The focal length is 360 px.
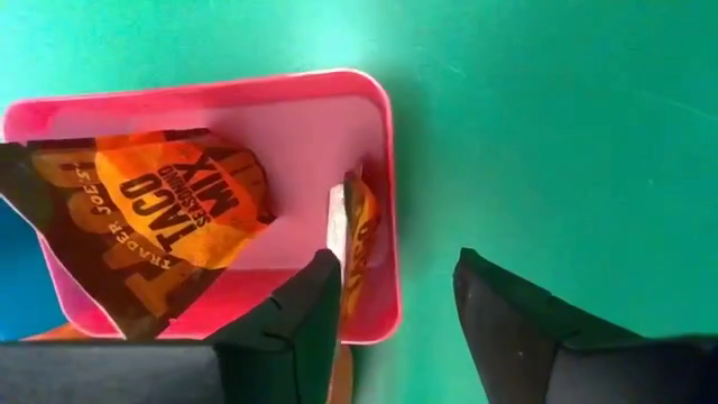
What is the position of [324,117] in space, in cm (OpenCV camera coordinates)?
(-2.2, -5.2, 21.2)

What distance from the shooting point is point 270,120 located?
21.7cm

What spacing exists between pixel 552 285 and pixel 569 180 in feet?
0.224

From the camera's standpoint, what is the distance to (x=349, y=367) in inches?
9.63

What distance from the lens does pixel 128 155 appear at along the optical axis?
0.510 ft

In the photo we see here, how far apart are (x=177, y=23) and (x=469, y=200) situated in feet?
0.659

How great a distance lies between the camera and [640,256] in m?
0.216

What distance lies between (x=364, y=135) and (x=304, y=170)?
0.043 meters

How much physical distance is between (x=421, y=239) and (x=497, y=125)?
0.081 m

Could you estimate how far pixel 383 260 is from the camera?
22.3 cm

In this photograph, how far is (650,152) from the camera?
0.199 m

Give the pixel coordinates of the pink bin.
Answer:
[388,168]

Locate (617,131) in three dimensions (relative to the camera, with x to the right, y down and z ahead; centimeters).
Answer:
(14.0, -4.1, 19.8)

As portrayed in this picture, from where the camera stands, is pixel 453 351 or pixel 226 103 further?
pixel 453 351

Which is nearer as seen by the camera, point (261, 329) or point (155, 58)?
point (261, 329)

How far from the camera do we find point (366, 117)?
0.208 metres

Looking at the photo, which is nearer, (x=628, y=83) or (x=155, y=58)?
(x=628, y=83)

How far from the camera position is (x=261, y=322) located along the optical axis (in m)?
0.063
